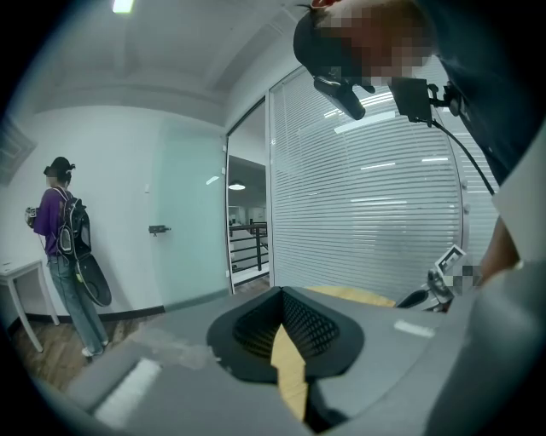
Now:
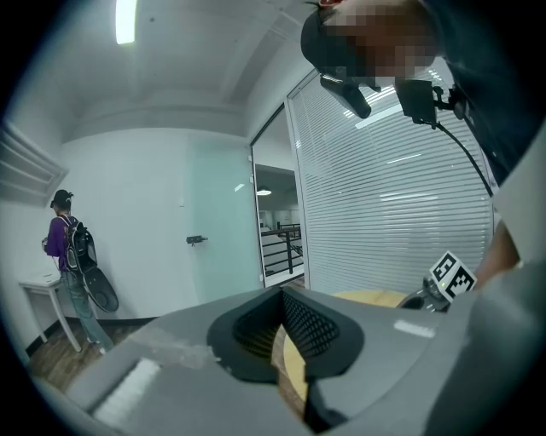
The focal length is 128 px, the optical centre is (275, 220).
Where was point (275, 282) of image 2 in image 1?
[243, 278]
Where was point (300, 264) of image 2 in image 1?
[267, 261]
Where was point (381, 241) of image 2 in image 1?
[346, 241]
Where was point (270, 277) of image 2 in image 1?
[237, 273]
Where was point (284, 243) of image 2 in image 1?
[253, 239]
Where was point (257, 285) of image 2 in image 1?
[223, 281]
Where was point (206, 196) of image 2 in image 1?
[174, 184]
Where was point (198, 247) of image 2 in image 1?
[160, 237]
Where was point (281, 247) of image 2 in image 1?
[250, 243]
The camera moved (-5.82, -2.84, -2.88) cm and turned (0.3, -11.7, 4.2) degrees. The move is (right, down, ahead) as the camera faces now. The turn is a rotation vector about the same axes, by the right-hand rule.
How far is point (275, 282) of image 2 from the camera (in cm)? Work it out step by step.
Same point in image 1: (243, 278)
Lens distortion: small
With the camera's turn undone = (243, 278) rotated by (-0.3, 11.7, -4.2) degrees = (274, 278)
Parallax in y = 278 - 282 = -4 px, too small to triangulate
Depth by eye ≈ 194.9 cm
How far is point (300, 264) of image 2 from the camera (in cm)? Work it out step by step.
Same point in image 1: (267, 261)
Lens distortion: small
With the camera's turn undone = (267, 261) rotated by (-0.3, 11.7, -4.2) degrees = (296, 262)
Parallax in x = 296 - 300 = -4 px, too small to triangulate
Depth by eye ≈ 271.7 cm
